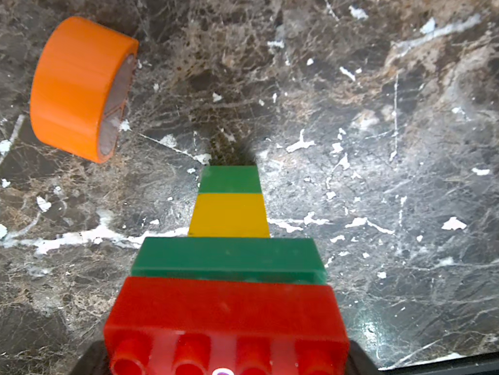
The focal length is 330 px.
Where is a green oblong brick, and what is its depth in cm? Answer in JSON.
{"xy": [275, 260], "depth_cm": 10.8}
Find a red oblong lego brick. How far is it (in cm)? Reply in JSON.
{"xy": [288, 317], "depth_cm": 8.8}
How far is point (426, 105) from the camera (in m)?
0.176
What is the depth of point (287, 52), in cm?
16.9
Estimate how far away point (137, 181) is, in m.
0.200
